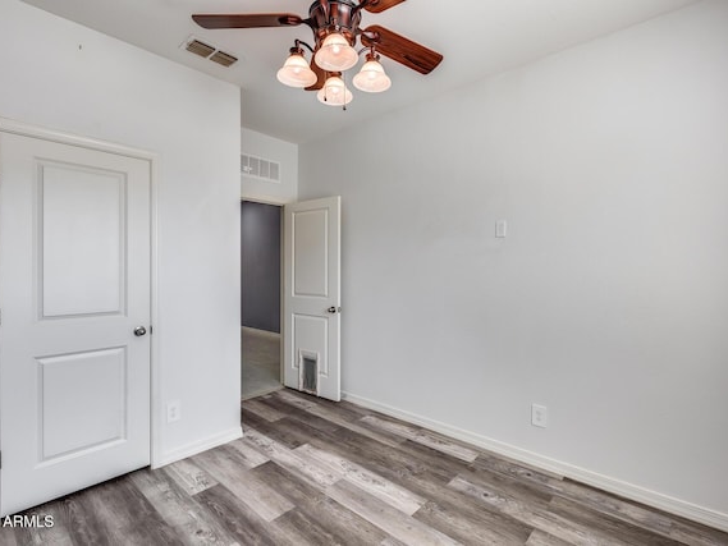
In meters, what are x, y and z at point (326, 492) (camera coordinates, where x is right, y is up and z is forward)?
(-0.22, -1.29, 2.23)

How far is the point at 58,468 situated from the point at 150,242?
1.38m

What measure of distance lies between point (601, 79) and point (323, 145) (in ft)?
8.31

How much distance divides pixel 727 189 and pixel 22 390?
151 inches

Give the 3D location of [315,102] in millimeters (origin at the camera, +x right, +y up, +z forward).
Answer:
(-401, 1415, 3152)

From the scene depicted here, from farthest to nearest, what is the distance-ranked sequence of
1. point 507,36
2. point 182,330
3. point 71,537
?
point 182,330, point 507,36, point 71,537

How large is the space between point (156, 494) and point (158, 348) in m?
0.85

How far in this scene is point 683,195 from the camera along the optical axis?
2.00m

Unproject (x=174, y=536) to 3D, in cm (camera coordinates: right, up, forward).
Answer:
(-93, -129, 188)

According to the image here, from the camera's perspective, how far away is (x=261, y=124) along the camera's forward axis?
3676 millimetres

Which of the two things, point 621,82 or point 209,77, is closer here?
point 621,82

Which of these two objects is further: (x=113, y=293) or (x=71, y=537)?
(x=113, y=293)

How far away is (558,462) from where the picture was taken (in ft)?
7.95

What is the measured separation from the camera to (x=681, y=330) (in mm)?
2014

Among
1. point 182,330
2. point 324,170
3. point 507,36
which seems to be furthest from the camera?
point 324,170

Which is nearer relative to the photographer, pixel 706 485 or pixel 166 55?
pixel 706 485

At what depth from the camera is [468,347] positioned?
2.87 m

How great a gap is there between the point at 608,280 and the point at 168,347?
9.32 feet

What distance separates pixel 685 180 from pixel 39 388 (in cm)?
368

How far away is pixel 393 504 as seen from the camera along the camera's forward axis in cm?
212

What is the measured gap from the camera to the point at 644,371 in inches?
83.7

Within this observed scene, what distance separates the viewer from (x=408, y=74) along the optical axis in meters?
2.69

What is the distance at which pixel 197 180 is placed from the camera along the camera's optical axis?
2.71 metres
